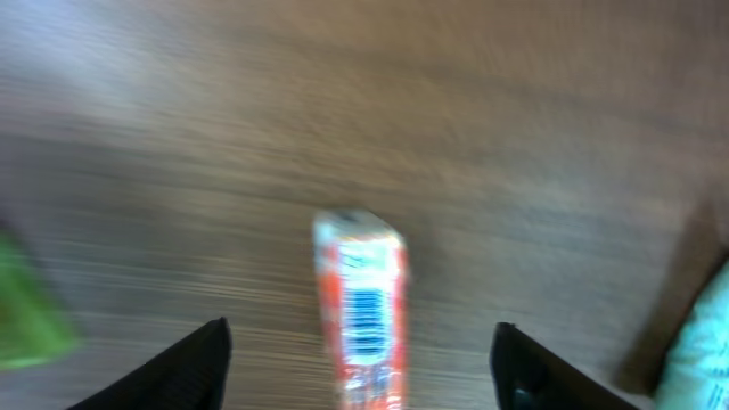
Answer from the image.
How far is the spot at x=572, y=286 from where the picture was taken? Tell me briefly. 19.7 cm, roughly.
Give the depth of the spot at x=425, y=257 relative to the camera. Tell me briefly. Maybe 18.4 cm.
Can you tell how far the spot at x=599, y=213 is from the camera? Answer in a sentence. The depth is 19.2 cm.
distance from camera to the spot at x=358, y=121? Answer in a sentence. It's 16.9 cm away.
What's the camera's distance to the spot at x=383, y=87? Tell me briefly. 16.8 cm from the camera.
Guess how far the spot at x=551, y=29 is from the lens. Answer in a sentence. I'd estimate 17.3 cm.
